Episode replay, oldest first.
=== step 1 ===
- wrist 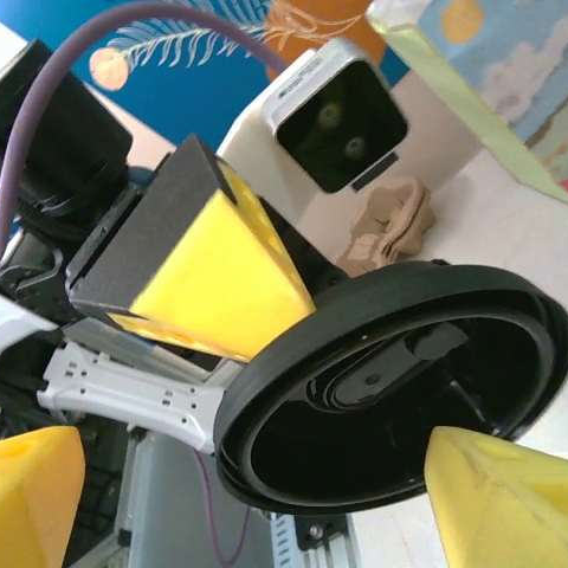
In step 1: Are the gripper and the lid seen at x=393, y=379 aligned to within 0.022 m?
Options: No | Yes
No
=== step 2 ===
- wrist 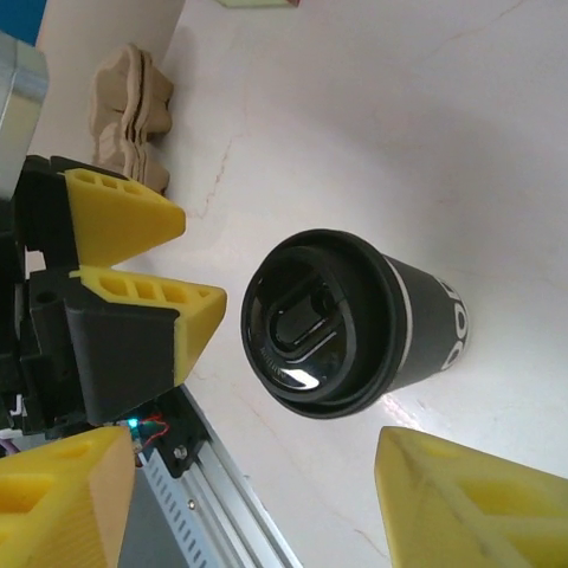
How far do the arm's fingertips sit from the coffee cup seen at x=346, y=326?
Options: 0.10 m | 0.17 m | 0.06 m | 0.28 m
0.10 m
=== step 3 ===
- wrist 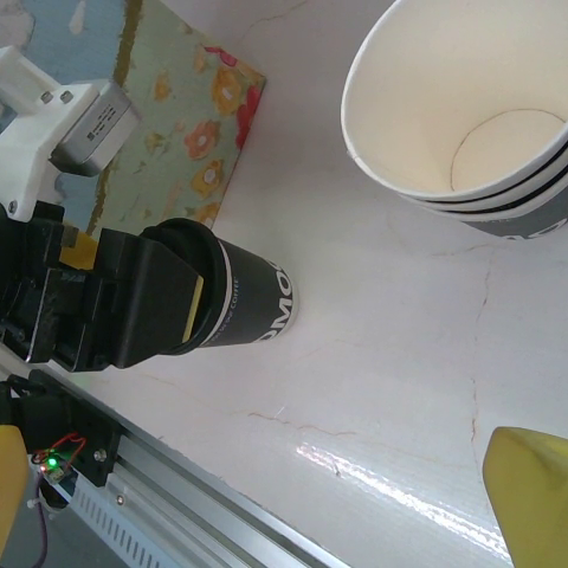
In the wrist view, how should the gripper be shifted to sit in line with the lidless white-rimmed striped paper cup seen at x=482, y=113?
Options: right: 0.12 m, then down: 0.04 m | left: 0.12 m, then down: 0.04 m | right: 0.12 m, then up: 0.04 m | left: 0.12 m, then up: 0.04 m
right: 0.12 m, then up: 0.04 m
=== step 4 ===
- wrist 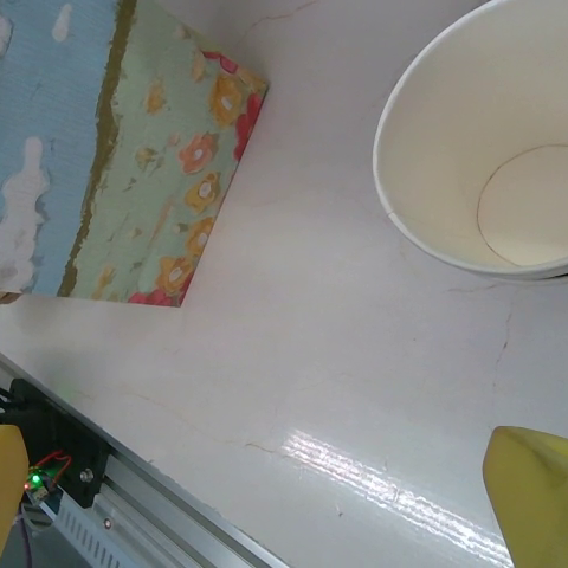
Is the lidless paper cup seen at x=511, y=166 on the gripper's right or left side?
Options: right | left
right
